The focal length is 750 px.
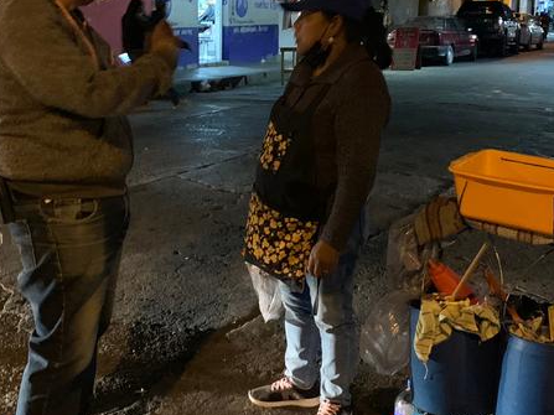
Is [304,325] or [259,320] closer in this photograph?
[304,325]

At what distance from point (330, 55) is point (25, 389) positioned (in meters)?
1.64

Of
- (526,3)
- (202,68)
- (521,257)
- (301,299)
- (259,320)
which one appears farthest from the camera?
(526,3)

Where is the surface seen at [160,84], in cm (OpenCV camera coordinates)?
(-36, -38, 233)

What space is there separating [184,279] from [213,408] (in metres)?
1.67

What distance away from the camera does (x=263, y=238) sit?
10.0 ft

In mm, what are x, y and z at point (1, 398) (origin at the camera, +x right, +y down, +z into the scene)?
(-1264, 876, 3433)

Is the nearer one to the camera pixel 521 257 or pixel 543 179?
pixel 543 179

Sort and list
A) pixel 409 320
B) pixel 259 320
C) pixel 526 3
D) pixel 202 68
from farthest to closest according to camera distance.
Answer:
pixel 526 3 > pixel 202 68 > pixel 259 320 > pixel 409 320

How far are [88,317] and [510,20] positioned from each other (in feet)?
88.0

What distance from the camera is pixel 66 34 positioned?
2.23 metres

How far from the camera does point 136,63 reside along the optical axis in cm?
228

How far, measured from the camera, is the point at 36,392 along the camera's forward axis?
2.52 m

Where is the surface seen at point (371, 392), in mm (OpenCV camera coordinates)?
(451, 887, 3638)

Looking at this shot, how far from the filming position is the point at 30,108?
7.51 ft

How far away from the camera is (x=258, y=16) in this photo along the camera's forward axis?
66.8 ft

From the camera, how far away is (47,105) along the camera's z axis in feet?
7.36

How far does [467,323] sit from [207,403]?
5.04ft

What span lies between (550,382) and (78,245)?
153 centimetres

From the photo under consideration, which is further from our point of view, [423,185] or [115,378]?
[423,185]

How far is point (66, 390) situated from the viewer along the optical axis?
8.39ft

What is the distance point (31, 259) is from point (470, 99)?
1304cm

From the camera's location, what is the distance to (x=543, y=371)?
7.55 ft
